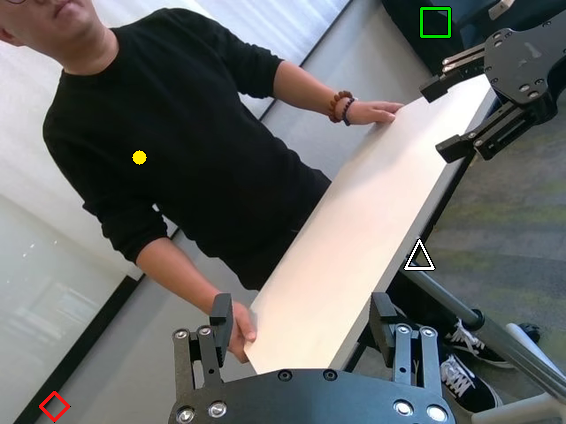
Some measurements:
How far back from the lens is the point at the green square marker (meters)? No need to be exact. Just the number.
1.47
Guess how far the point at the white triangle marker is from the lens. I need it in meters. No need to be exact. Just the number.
1.66
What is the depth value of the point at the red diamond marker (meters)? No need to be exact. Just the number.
1.19
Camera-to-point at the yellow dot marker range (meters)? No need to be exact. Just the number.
0.70
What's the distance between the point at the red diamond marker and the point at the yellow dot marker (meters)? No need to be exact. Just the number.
1.04
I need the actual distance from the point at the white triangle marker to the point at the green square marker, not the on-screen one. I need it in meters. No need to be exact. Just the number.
1.04
